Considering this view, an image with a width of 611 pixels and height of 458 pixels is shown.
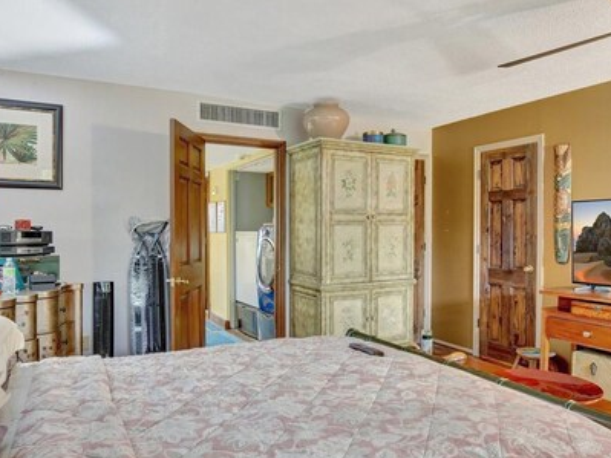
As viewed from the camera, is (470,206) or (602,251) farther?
(470,206)

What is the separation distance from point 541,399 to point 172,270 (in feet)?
7.55

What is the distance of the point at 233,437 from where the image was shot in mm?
1112

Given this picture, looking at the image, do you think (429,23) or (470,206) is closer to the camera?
(429,23)

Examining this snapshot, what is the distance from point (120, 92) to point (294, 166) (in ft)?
5.24

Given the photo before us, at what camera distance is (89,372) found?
1.52 m

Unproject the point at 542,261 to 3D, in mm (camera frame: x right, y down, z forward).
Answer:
(2082, 289, 4126)

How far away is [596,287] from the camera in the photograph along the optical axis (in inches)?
145

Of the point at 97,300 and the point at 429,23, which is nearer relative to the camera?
the point at 429,23

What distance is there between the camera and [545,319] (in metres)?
3.65

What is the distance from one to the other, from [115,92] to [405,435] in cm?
323

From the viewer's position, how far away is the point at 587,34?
9.01 feet

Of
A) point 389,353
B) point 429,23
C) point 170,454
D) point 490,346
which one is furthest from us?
point 490,346

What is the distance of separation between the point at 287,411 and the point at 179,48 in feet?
7.61

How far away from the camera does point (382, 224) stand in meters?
4.09

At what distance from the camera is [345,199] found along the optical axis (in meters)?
3.90

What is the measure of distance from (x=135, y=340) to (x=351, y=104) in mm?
2722

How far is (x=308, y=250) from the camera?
13.0 feet

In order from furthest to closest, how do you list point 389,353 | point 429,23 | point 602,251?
point 602,251
point 429,23
point 389,353

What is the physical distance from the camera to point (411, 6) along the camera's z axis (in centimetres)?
233

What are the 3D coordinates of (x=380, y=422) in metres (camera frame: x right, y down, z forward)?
(0.20, 0.53, 1.24)

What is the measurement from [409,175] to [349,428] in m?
3.33

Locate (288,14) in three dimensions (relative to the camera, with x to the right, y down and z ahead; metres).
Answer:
(-0.09, -1.11, 2.38)
